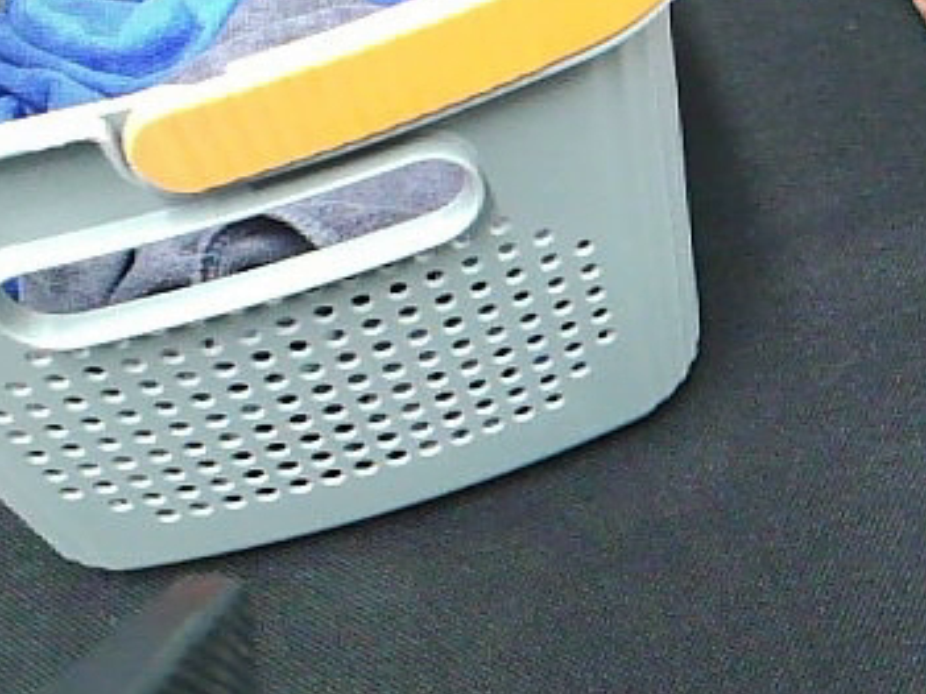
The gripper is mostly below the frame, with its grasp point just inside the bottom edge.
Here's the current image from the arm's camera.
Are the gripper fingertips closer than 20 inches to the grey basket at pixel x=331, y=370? Yes.
